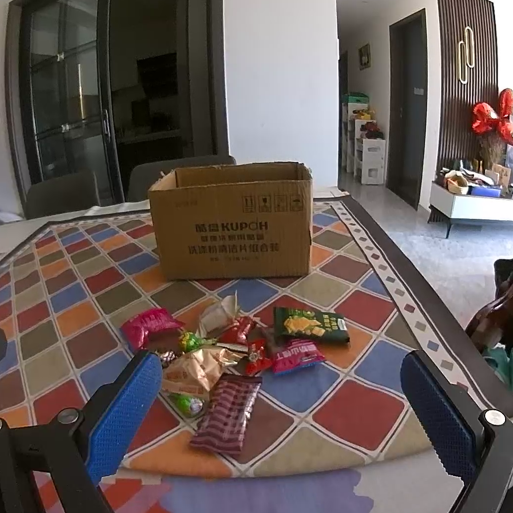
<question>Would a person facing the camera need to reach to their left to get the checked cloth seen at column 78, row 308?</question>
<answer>No.</answer>
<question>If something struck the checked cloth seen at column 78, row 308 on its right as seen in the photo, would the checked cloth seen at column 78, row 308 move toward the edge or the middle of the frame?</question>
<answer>The edge.</answer>
